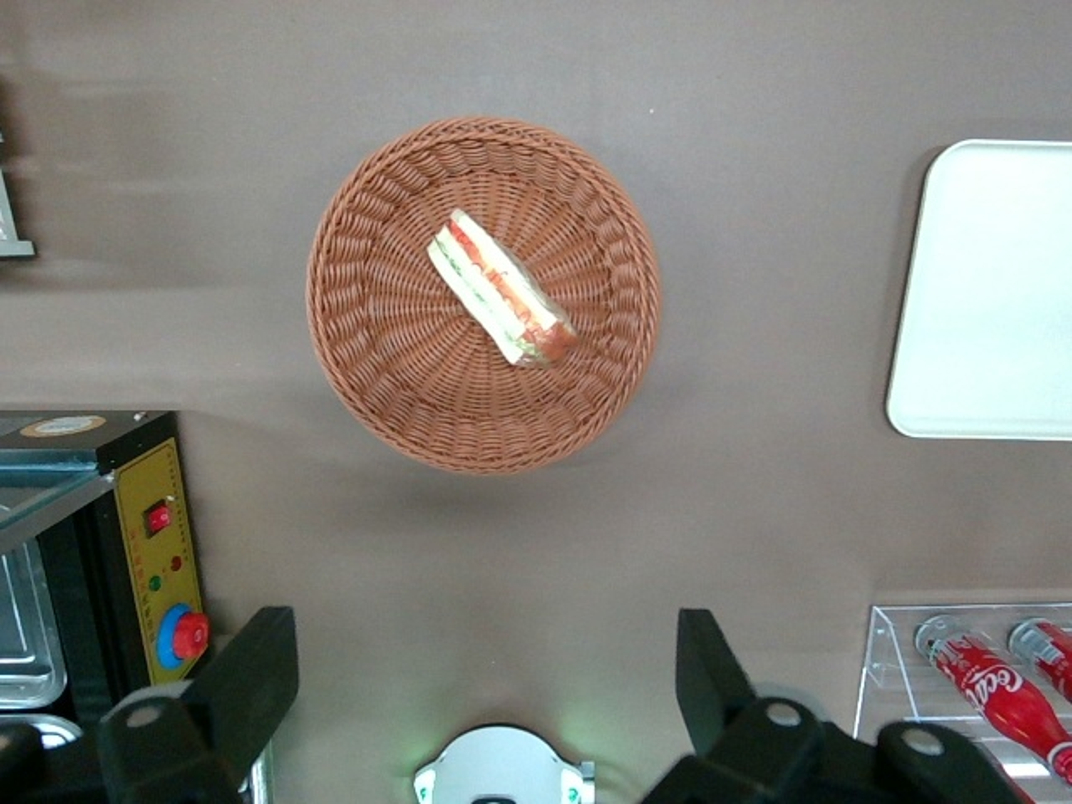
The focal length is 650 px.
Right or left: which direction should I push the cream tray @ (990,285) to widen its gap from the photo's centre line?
Right
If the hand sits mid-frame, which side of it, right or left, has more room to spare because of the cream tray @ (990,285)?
Left
